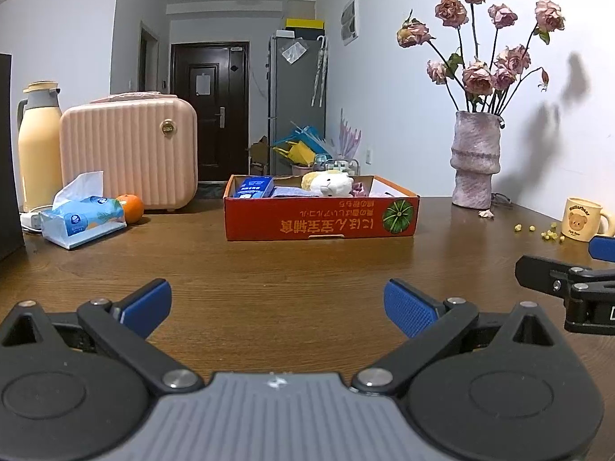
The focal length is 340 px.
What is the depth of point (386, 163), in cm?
182.5
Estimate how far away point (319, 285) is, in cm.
38.7
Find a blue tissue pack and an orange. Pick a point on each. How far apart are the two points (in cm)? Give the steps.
Blue tissue pack: pixel (259, 186), depth ≈ 57.4 cm
Orange: pixel (132, 206), depth ≈ 58.9 cm
Difference in the image plane ≈ 24.4 cm
Depth difference = 58.9 - 57.4 = 1.5 cm
Distance = √(difference in the image plane² + depth difference²) = √(24.4² + 1.5²) = 24.4 cm
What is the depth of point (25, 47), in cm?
226.9
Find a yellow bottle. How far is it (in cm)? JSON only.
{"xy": [38, 111], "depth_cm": 60.8}
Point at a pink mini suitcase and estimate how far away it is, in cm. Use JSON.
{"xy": [137, 138], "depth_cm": 62.6}
